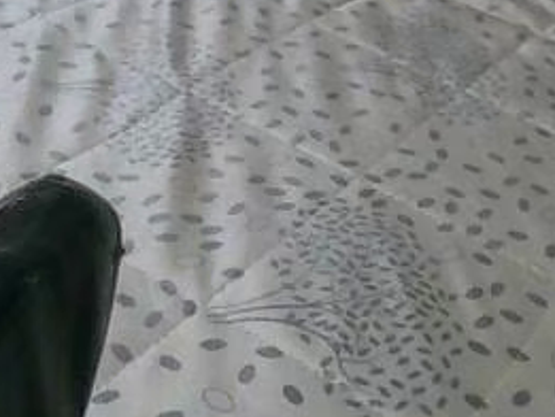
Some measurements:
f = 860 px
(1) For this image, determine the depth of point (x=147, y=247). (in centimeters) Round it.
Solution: ~32 centimeters
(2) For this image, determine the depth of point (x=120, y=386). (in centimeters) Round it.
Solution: ~28 centimeters
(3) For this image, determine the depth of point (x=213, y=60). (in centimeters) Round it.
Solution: ~43 centimeters
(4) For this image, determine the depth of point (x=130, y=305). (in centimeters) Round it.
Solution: ~30 centimeters
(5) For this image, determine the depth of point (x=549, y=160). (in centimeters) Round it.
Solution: ~40 centimeters
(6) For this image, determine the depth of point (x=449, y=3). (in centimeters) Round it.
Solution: ~52 centimeters
